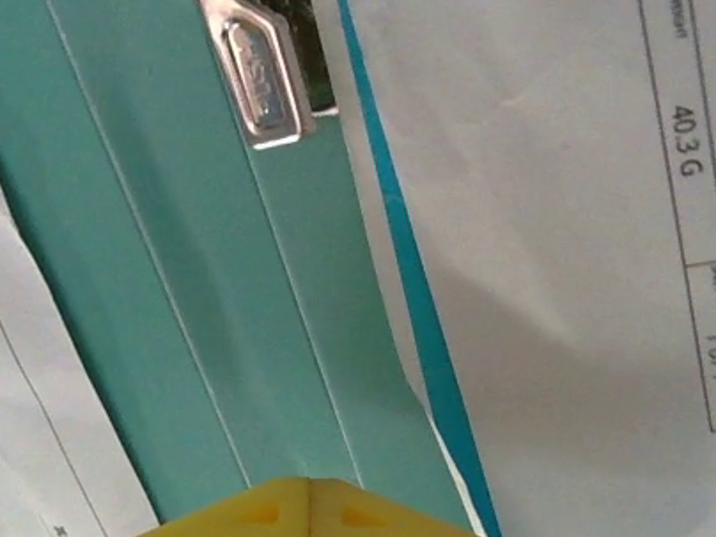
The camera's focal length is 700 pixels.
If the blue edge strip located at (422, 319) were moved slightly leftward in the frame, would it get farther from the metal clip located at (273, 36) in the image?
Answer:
no
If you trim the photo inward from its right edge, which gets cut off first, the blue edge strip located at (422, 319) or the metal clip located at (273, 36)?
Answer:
the blue edge strip
